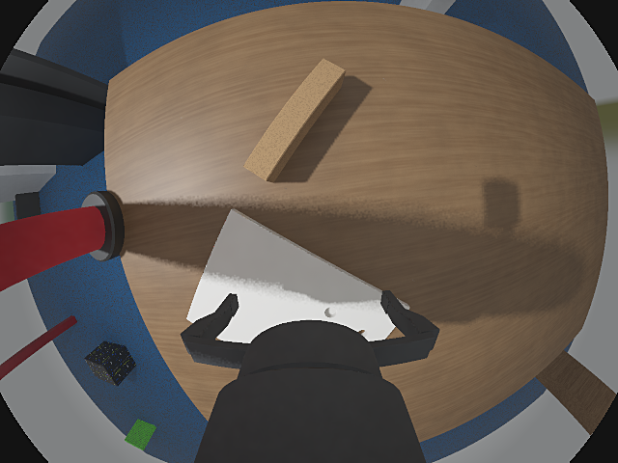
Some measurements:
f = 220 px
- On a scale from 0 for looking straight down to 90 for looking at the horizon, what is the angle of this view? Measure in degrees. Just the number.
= 10
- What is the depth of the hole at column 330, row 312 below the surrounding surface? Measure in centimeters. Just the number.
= 0.5
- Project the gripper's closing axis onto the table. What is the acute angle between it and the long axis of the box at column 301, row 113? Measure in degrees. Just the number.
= 55
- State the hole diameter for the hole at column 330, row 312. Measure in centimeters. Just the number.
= 1.3
